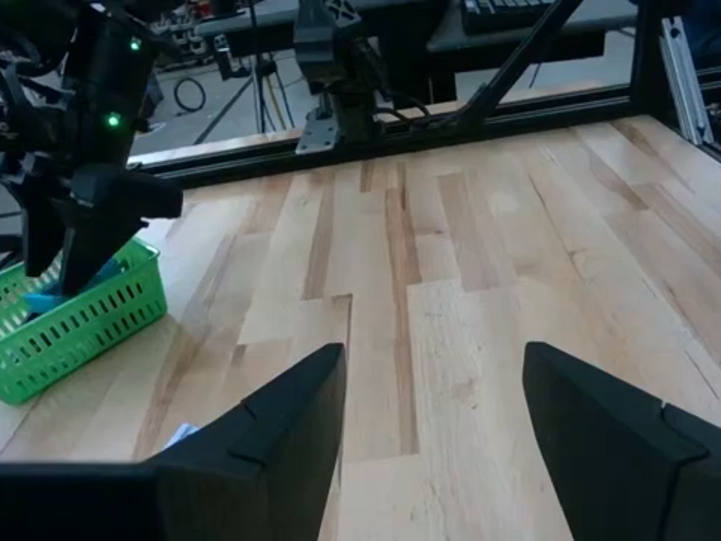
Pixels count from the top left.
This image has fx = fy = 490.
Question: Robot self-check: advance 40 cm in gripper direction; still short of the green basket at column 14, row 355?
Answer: No.

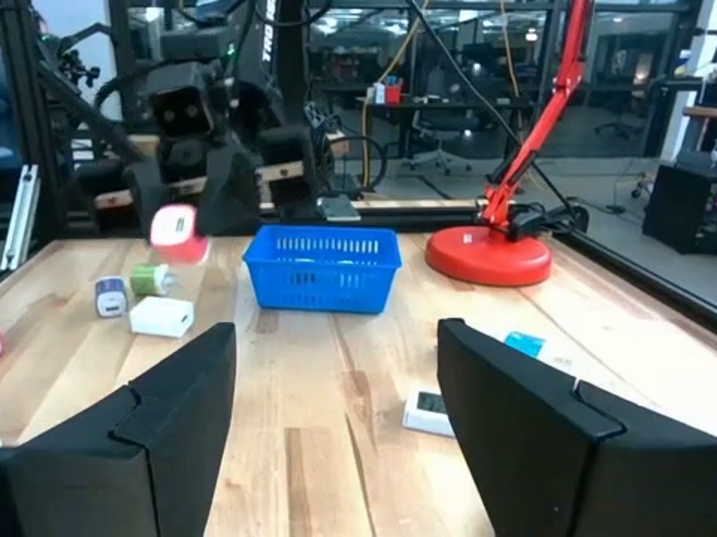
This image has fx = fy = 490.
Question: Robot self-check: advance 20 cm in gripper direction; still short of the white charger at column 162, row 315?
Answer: Yes.

